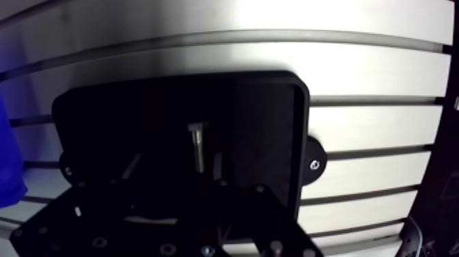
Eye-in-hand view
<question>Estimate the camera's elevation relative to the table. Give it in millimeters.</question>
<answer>It's 185 mm up.</answer>
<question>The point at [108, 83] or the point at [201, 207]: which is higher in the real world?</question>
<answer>The point at [201, 207] is higher.</answer>
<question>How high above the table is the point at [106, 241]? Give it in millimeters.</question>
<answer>It's 131 mm up.</answer>
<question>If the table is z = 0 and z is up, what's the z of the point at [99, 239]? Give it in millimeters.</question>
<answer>Its height is 131 mm.</answer>
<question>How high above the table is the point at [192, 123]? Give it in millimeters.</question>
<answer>Its height is 16 mm.</answer>
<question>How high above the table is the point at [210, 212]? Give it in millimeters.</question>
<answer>It's 107 mm up.</answer>
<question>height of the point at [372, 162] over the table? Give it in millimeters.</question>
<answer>Its height is 0 mm.</answer>
